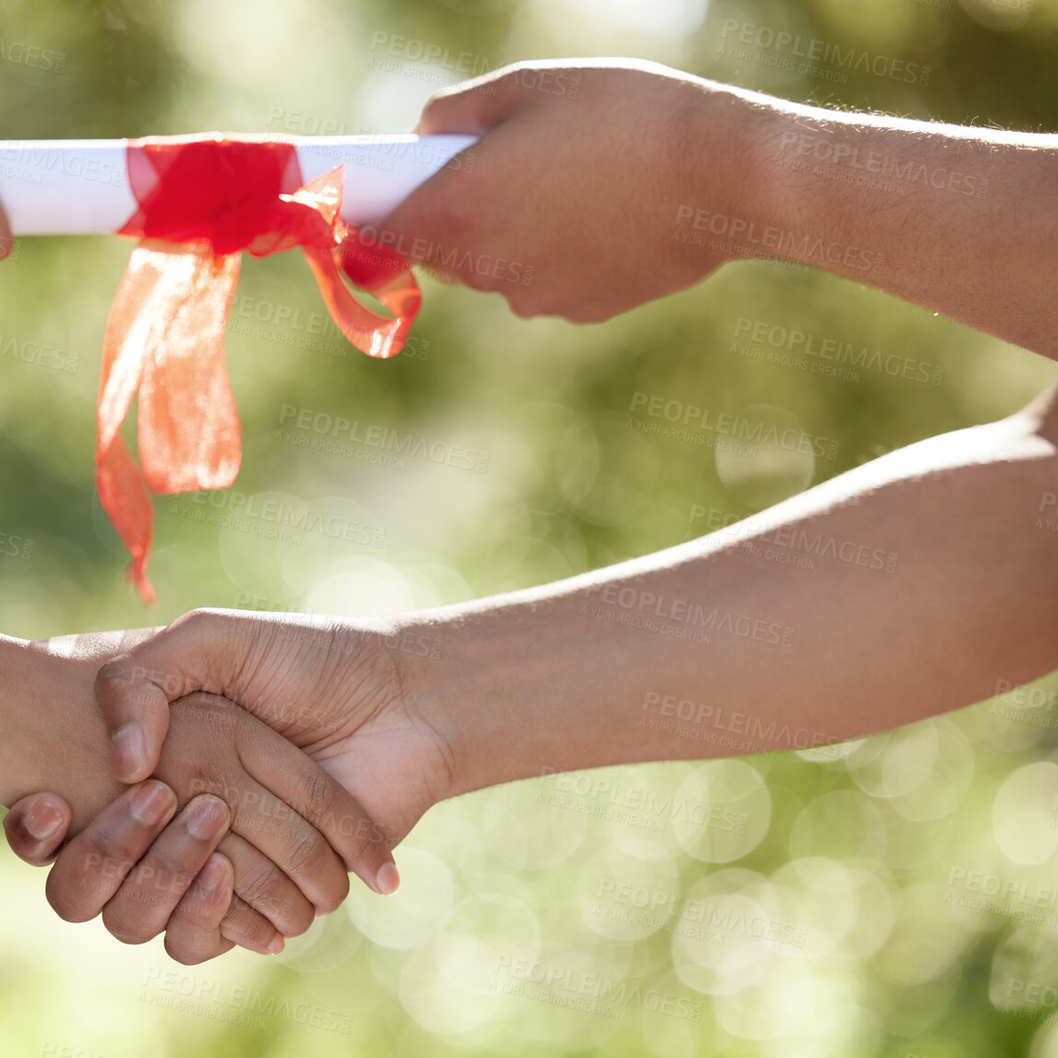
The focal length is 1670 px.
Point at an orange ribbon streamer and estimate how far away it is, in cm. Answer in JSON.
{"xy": [200, 303], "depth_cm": 55.9}
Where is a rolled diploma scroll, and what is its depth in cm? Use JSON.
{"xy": [107, 190], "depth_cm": 53.7}
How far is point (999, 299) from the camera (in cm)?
49.1
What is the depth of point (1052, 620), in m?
0.58
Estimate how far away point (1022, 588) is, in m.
0.57
